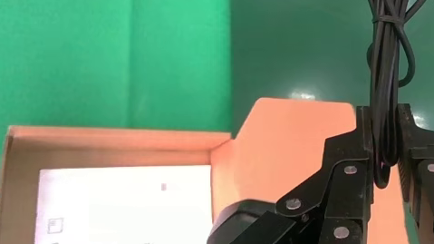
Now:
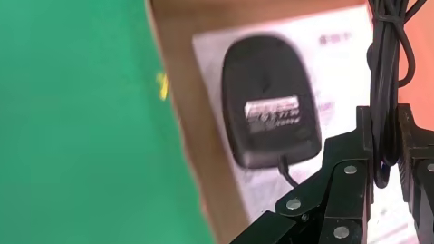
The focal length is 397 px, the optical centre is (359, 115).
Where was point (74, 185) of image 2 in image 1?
out of view
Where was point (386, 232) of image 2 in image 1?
out of view
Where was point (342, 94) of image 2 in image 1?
[170, 237]
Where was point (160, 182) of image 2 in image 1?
out of view
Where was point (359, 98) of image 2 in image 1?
[184, 242]
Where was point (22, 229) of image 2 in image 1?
out of view
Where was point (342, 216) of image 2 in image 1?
on the gripper
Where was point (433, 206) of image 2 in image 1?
on the gripper
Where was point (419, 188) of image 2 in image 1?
on the gripper
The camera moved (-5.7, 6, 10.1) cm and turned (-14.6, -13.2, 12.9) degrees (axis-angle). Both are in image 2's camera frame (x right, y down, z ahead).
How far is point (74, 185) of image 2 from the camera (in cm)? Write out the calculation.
In image 1: out of view, so can't triangulate
Depth by eye ≈ 24.0 cm
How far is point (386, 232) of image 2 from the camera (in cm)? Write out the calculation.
In image 1: out of view, so can't triangulate
Depth by eye ≈ 32.7 cm
